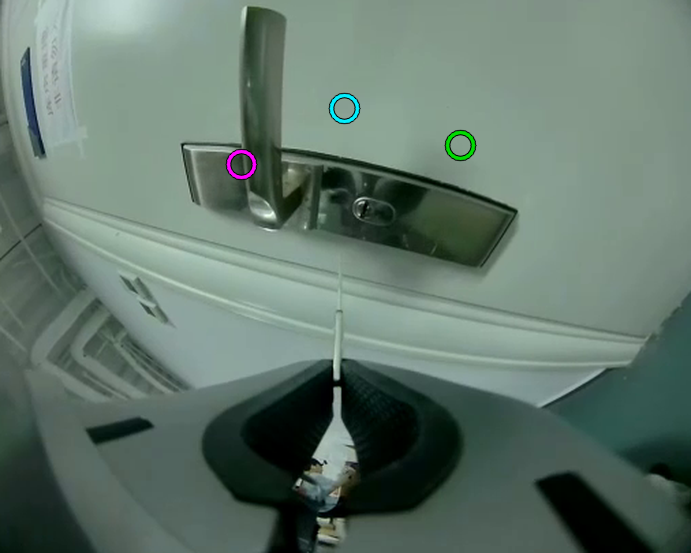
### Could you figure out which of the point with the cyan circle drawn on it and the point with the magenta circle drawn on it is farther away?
point with the magenta circle drawn on it

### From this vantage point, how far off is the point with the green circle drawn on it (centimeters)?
12.0

